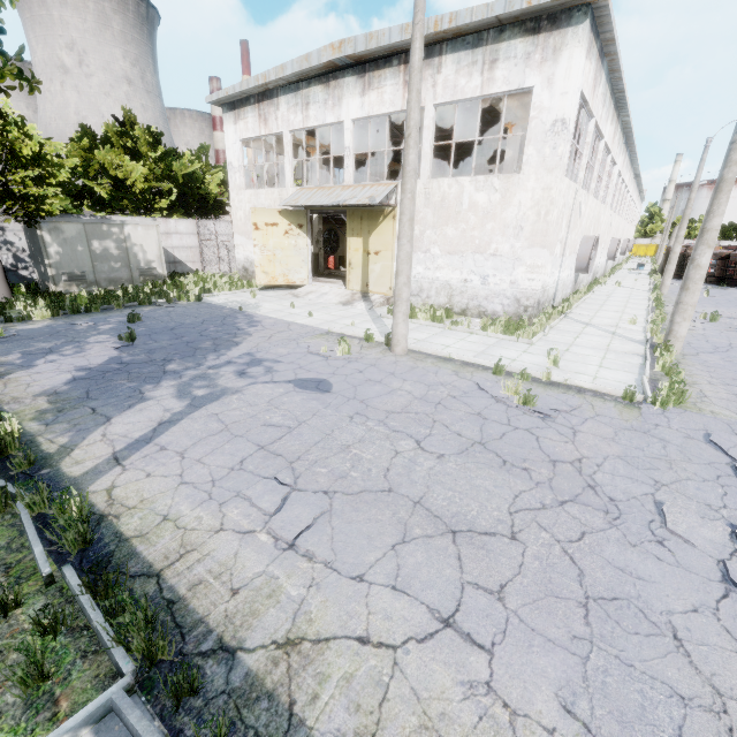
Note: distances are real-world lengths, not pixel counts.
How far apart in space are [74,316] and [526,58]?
1836cm

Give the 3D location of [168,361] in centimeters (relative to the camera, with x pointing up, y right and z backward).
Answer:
(19, -516, -951)

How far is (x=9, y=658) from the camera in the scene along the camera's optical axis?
2.94 meters

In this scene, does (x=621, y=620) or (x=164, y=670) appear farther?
(x=621, y=620)

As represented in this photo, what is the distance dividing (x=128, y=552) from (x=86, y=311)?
13911 millimetres

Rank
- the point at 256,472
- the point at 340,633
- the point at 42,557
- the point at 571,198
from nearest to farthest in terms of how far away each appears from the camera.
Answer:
the point at 340,633
the point at 42,557
the point at 256,472
the point at 571,198

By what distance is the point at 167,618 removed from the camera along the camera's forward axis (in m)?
3.01

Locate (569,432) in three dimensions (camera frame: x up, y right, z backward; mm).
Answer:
(-1148, 3611, -6621)

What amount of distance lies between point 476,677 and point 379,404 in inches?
193

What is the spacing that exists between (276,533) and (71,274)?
20171mm

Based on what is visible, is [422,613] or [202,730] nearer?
[202,730]

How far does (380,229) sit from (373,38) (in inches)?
276

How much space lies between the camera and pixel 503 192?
13.7 metres

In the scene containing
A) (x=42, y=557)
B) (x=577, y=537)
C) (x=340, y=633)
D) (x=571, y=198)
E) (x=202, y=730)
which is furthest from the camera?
(x=571, y=198)

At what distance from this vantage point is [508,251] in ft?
46.4

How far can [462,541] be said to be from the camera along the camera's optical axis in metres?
4.18

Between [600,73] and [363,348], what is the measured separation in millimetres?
14503

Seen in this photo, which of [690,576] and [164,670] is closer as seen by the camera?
[164,670]

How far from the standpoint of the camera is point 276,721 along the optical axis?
2607 mm

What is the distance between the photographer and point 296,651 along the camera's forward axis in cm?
304

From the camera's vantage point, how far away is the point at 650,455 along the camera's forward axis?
5.98 meters

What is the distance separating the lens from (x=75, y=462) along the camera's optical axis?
17.6 feet

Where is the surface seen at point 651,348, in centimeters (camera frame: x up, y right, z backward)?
(65, 919, -1198)
